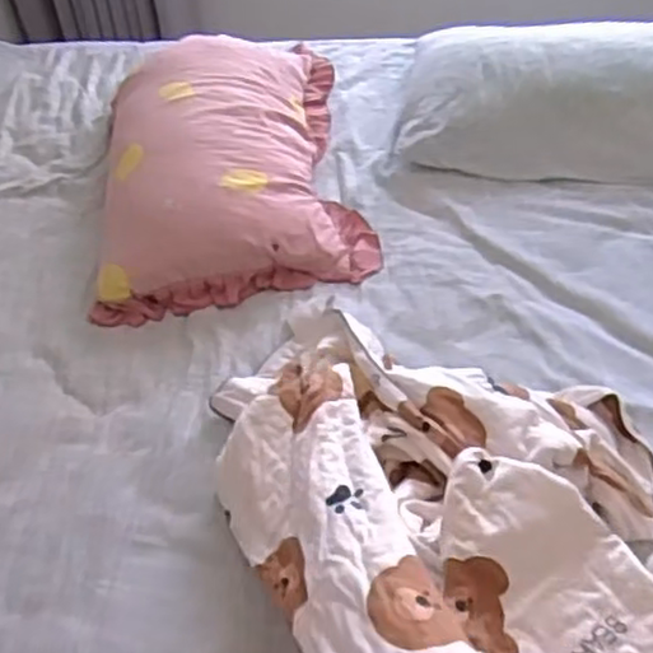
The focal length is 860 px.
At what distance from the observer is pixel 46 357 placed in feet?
4.23

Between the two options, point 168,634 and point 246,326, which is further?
point 246,326

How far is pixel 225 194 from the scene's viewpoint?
1.33 meters

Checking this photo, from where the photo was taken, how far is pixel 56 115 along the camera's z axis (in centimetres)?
178.4

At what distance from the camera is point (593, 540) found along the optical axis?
87.0 centimetres

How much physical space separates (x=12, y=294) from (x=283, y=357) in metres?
0.49

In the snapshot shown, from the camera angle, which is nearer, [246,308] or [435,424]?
[435,424]

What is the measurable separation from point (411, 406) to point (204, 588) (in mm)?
320

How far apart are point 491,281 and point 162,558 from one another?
63.7 centimetres

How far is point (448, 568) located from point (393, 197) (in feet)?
2.62

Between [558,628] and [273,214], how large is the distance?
75.0 centimetres

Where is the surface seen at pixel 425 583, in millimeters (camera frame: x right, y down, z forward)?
(87, 227, 800)

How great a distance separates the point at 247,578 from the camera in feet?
3.34

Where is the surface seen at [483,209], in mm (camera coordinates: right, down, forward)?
(268, -203, 1493)

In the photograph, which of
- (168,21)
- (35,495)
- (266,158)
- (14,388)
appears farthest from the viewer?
(168,21)

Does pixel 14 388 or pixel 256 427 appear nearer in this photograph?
pixel 256 427

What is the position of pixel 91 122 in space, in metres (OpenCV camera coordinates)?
(-0.480, -0.414, 1.709)

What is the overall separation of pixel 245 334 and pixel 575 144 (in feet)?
2.24

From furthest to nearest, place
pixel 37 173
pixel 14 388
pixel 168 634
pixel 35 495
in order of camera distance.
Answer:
1. pixel 37 173
2. pixel 14 388
3. pixel 35 495
4. pixel 168 634

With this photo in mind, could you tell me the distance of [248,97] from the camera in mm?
1580

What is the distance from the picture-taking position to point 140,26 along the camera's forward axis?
2.65 m

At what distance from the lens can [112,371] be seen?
4.146 ft

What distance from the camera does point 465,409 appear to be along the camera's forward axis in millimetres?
1043
